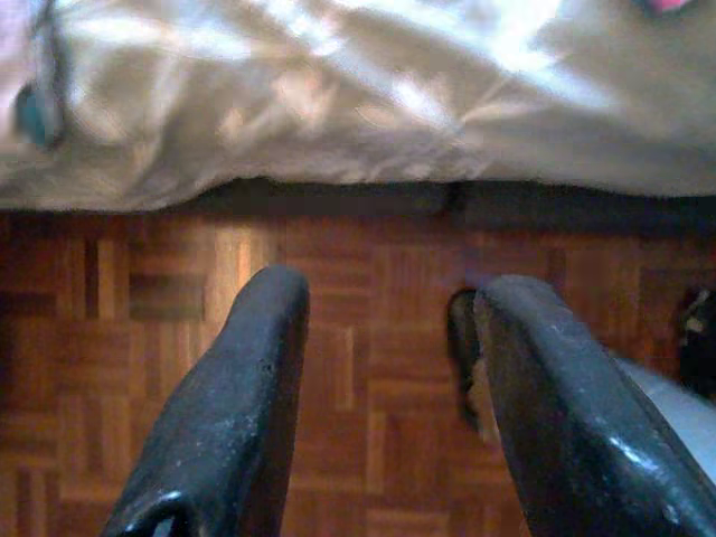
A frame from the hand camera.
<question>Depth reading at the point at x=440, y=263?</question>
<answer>around 26.9 inches</answer>
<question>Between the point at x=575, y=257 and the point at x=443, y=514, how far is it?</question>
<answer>around 18.1 inches</answer>
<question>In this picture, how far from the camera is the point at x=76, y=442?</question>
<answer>around 31.8 inches</answer>
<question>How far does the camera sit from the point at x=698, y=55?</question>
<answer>around 8.2 inches</answer>
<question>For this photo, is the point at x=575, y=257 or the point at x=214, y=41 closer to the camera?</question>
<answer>the point at x=214, y=41</answer>
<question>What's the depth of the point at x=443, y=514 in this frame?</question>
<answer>around 28.7 inches</answer>
